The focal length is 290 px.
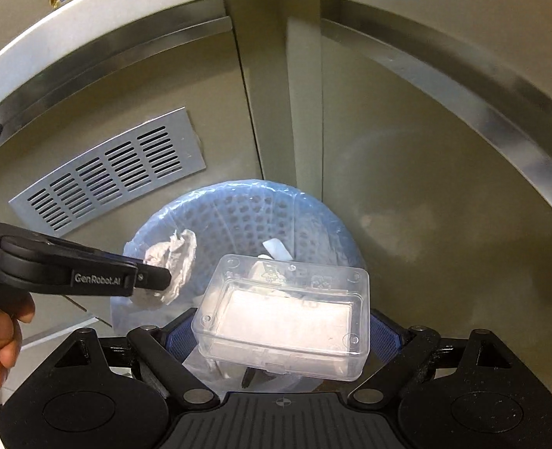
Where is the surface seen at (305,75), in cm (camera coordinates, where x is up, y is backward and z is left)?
(12.8, -22.4, -2.4)

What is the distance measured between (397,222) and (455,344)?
0.107 m

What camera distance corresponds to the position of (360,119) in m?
0.173

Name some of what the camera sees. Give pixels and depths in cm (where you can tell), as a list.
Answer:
- clear plastic box (283, 316)
- waste bin (244, 203): 33.0 cm
- crumpled paper wad (173, 264)

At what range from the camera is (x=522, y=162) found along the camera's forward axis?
0.225ft

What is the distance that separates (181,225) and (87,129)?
0.498 ft

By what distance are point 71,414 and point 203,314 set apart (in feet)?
0.279

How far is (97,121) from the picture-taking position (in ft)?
0.708

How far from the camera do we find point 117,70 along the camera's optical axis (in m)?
0.191

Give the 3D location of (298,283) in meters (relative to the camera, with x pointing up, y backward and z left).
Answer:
(-0.028, -0.136, -0.010)

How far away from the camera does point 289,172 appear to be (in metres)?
0.359

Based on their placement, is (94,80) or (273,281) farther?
(94,80)

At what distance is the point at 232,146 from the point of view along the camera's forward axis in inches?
11.78

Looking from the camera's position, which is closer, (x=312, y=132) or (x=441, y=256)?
(x=441, y=256)

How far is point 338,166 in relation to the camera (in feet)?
0.777

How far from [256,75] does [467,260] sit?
233 mm

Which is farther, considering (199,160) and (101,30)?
(199,160)

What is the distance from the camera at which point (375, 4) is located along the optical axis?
0.082 metres
